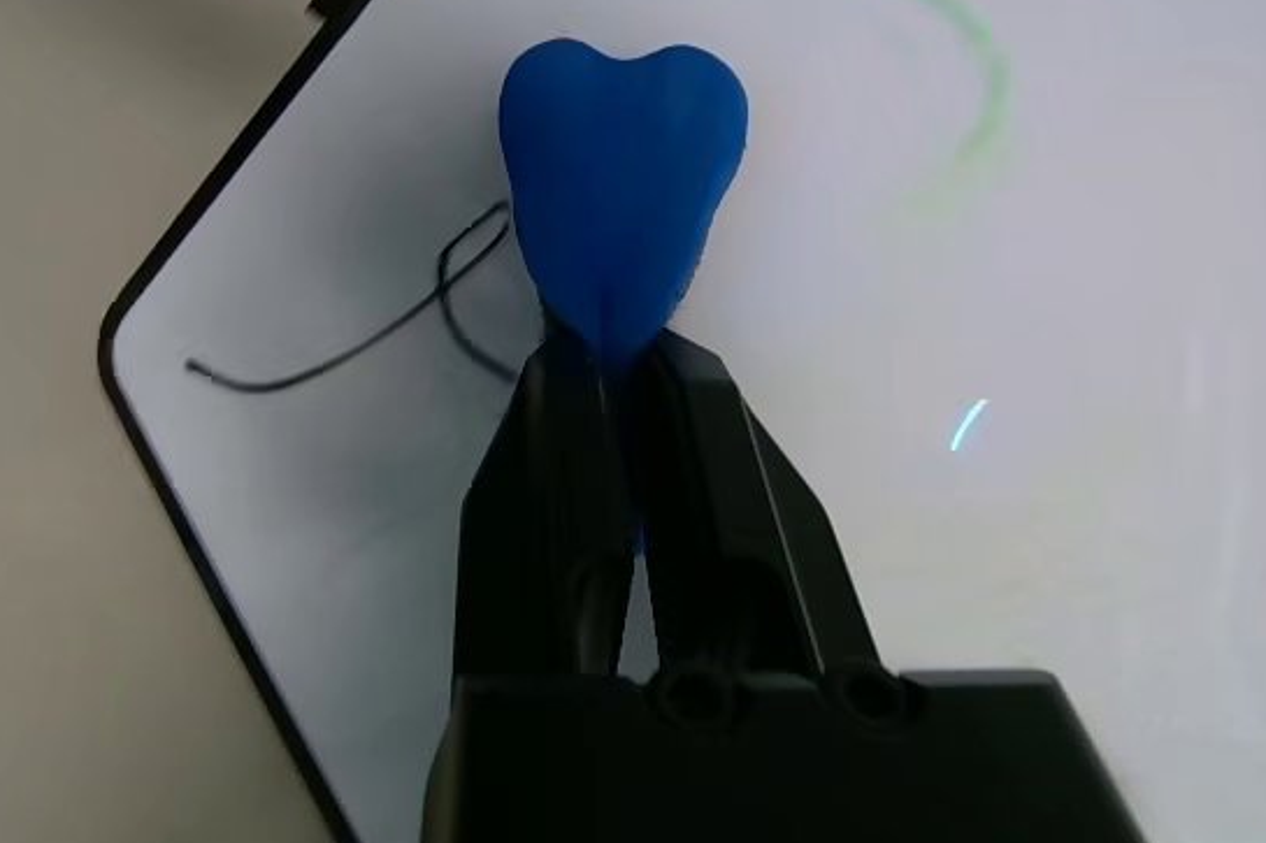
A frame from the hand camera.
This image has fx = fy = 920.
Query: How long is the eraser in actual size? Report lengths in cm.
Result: 4.1 cm.
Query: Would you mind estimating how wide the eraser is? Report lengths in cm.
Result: 2.7 cm.
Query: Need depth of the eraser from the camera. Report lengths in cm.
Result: 11.9 cm.
